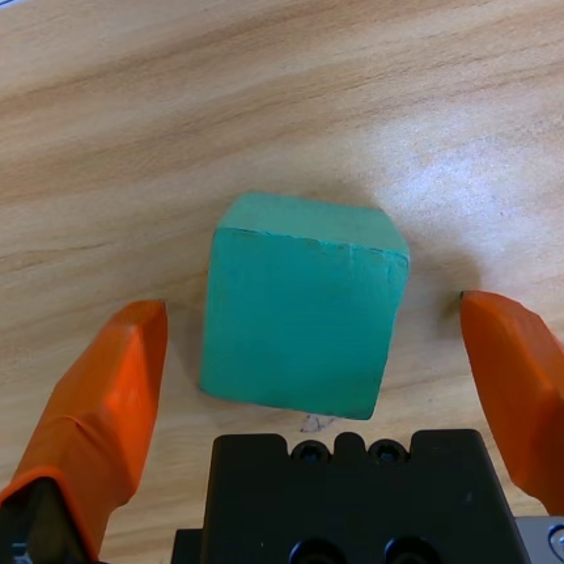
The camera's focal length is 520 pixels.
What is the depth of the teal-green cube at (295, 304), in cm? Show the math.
Actual span ≈ 4.0 cm
Edges: (207, 292), (395, 318)
Span in the image = √((395 − 207)² + (318 − 292)²) = 190 px
Depth = focal length × actual span ÷ span in the image = 520 × 4.0 ÷ 190 = 10.9 cm
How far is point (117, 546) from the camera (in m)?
0.189
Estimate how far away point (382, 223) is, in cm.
12.5
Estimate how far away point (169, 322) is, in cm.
15.6
